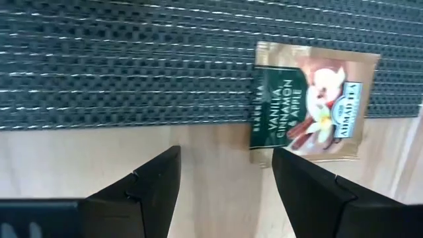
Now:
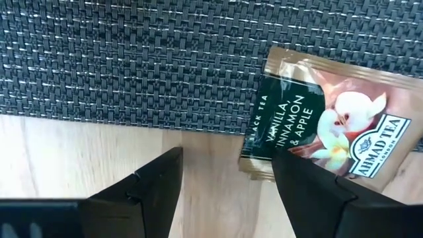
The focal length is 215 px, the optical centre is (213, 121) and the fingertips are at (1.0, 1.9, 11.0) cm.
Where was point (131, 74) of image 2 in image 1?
[135, 72]
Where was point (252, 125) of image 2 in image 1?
[255, 114]
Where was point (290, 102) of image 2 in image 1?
[282, 86]
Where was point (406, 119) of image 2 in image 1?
[360, 83]
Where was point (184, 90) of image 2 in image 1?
[189, 85]
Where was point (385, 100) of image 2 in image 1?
[344, 71]
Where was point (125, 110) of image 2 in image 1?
[130, 110]
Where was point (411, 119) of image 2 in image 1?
[363, 82]
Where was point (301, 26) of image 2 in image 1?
[286, 20]
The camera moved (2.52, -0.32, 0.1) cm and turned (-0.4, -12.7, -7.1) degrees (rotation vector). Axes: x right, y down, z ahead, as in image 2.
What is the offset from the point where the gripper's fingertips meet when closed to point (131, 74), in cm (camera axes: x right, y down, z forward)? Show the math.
In image 1: (135, 72)
Lens distortion: small
Corrected for the turn = (135, 72) rotated by (0.4, 12.7, 7.1) degrees = (192, 67)
Shift in x = 192 - 131 = 61 px
Pixels from centre = 192 - 213 = -21 px
Depth = (focal length · move right - pixels from centre · move ahead) / shift = (215 · 2.52 - (-21) · 0.1) / 61 = (541.8 - (-2.1)) / 61 = 543.9 / 61 = 8.9 cm
Right of the camera = (x - centre x) · depth / focal length = (131 - 213) · 8.9 / 215 = -3.4 cm
Down from the camera = (y - centre y) · depth / focal length = (74 - 121) · 8.9 / 215 = -1.9 cm
Offset = (right, down, depth) - fingertips = (-3.4, -1.9, 8.9) - (1.0, 1.9, 11.0) = (-4.4, -3.8, -2.1) cm
Between the fingers? no
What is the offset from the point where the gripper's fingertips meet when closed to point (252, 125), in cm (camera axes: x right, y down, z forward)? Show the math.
In image 1: (255, 114)
Lens distortion: small
Corrected for the turn = (255, 114) rotated by (0.4, 12.7, 7.1) degrees = (308, 121)
Shift in x = 308 - 252 = 56 px
Pixels from centre = 308 - 213 = 95 px
Depth = (focal length · move right - pixels from centre · move ahead) / shift = (215 · 2.52 - 95 · 0.1) / 56 = (541.8 - 9.5) / 56 = 532.3 / 56 = 9.5 cm
Right of the camera = (x - centre x) · depth / focal length = (252 - 213) · 9.5 / 215 = 1.7 cm
Down from the camera = (y - centre y) · depth / focal length = (125 - 121) · 9.5 / 215 = 0.2 cm
Offset = (right, down, depth) - fingertips = (1.7, 0.2, 9.5) - (1.0, 1.9, 11.0) = (0.7, -1.7, -1.5) cm
Between the fingers? no
